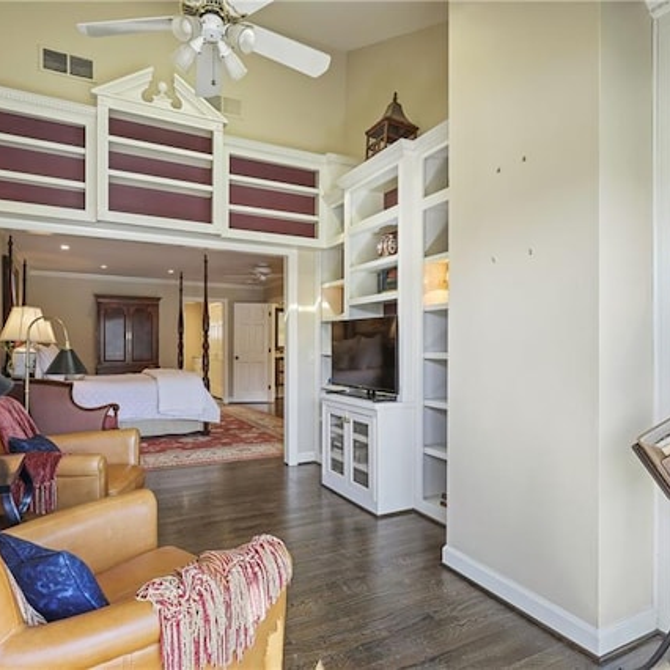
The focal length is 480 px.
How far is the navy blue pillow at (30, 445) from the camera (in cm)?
267.0
